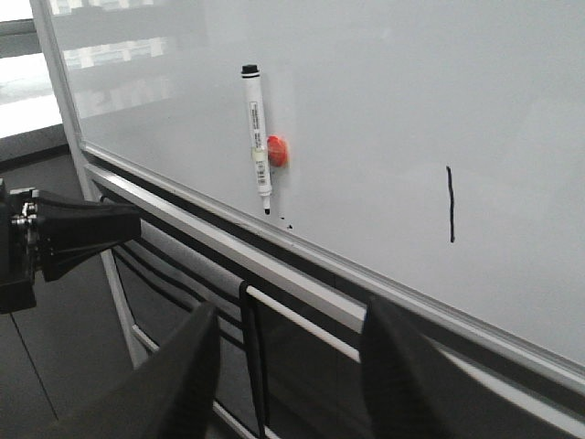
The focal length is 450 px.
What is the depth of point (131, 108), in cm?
59.2
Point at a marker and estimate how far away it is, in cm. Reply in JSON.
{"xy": [250, 73], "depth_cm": 39.5}
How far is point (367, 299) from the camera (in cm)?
40.4
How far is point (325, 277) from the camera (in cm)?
44.1
